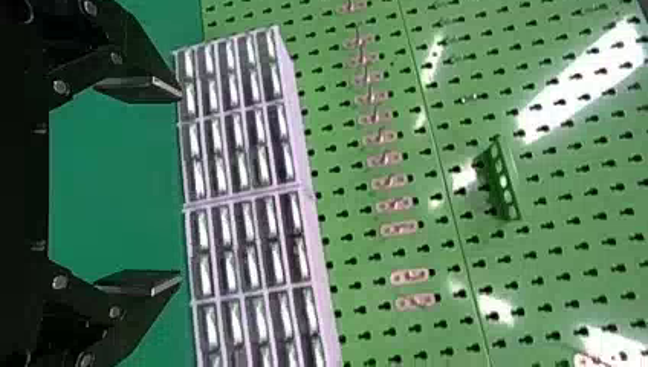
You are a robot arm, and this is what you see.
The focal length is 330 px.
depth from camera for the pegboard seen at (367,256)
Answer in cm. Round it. Approx. 69 centimetres
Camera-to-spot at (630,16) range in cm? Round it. Approx. 71 centimetres
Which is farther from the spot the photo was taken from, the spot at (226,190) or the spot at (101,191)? The spot at (226,190)
